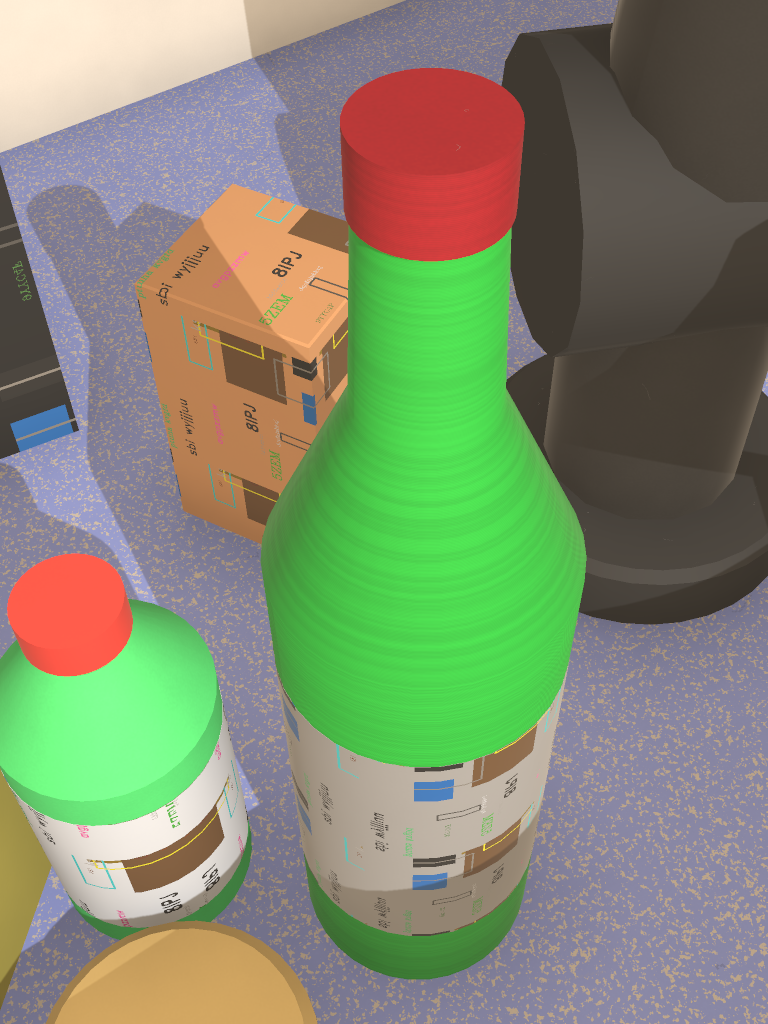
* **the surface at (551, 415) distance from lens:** 495 millimeters.
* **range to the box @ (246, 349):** 435 millimeters.
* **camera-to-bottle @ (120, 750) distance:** 336 millimeters.
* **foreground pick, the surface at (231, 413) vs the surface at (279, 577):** The surface at (279, 577).
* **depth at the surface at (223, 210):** 464 millimeters.
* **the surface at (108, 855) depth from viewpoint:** 366 millimeters.
